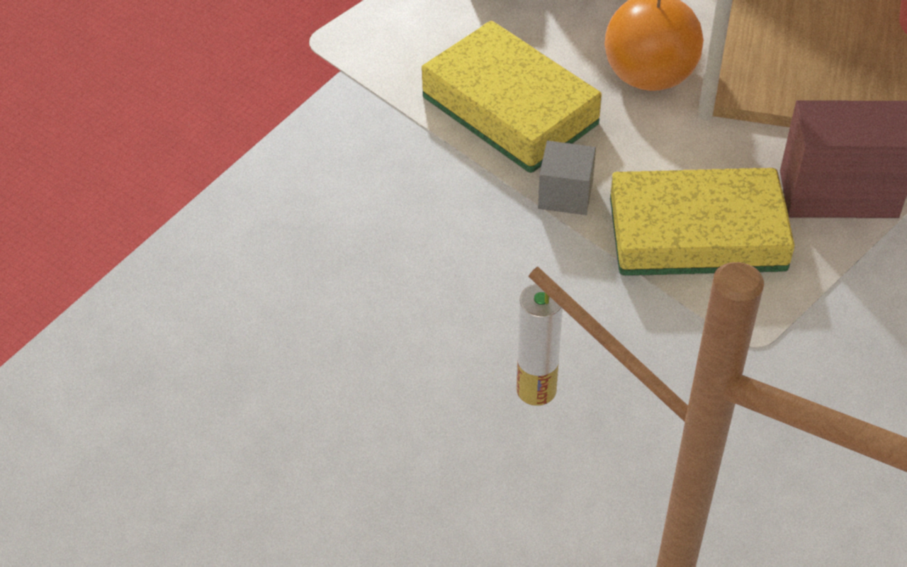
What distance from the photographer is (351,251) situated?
3.159 ft

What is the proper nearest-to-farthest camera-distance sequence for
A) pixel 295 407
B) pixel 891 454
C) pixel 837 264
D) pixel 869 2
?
pixel 891 454, pixel 295 407, pixel 837 264, pixel 869 2

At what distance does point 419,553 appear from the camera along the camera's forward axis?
0.818 m

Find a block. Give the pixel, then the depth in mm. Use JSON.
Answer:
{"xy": [566, 178], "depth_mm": 955}

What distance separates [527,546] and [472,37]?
403 mm

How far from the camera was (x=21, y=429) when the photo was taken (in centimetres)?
87.5

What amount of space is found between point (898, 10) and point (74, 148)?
1505mm

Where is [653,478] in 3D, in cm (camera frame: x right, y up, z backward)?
(11.8, -11.5, -84.7)

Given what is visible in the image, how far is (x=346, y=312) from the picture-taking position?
0.930 meters

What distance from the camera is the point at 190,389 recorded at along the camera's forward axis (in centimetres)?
89.3

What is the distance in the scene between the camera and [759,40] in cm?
107.5

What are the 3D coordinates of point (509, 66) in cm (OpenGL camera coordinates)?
(4.0, 15.5, -103.0)

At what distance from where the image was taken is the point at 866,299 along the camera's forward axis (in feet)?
3.055

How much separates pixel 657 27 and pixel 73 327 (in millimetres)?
448

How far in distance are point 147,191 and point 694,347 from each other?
145.4 cm

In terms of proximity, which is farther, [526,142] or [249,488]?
[526,142]

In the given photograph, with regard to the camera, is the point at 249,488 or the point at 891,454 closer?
the point at 891,454

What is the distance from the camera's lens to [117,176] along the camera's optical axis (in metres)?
2.229
